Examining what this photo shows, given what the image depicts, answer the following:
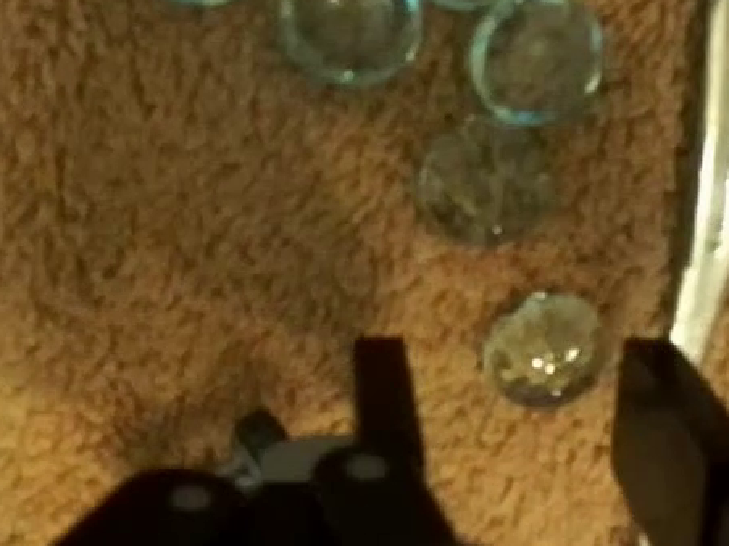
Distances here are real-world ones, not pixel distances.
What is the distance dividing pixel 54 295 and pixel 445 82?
2.50 inches

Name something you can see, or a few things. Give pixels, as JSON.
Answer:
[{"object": "small clear glass bead", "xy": [545, 350]}]

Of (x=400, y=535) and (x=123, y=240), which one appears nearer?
(x=400, y=535)

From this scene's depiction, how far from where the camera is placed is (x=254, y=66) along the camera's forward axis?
0.165 m

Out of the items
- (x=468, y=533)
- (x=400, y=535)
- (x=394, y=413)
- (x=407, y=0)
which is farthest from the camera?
(x=468, y=533)

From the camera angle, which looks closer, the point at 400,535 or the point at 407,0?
the point at 400,535

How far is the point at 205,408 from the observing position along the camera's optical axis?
0.585ft

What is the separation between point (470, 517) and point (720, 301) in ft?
0.168

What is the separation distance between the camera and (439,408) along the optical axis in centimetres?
18.4

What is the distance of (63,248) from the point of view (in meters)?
0.166

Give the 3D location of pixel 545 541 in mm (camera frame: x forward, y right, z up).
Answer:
(193, 29, -44)

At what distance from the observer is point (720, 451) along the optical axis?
13.6cm

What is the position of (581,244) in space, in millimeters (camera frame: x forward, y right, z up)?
(178, 32, 4)

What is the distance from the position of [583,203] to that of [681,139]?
0.017 metres

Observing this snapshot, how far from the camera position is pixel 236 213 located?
0.559 ft

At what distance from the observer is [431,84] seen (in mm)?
168

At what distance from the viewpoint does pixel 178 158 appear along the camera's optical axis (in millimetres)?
167
